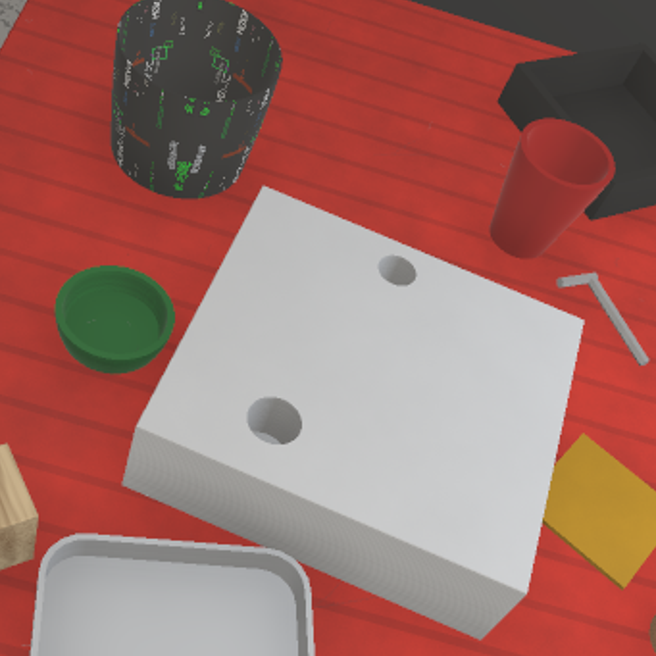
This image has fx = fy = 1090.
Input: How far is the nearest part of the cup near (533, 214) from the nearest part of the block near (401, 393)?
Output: 0.085 meters
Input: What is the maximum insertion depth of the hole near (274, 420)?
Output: 0.035 meters
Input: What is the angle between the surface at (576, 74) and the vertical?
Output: 0°
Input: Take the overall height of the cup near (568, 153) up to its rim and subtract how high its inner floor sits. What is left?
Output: 0.076 meters
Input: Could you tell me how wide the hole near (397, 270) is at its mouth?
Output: 0.024 meters
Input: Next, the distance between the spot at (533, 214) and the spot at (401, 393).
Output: 0.203 meters
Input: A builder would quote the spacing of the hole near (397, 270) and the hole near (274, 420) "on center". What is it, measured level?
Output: 0.139 meters
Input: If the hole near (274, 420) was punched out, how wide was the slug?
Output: 0.029 meters
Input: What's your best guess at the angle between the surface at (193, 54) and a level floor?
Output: 86°
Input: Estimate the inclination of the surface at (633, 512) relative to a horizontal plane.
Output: 0°
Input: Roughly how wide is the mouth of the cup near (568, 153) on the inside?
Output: 0.057 meters
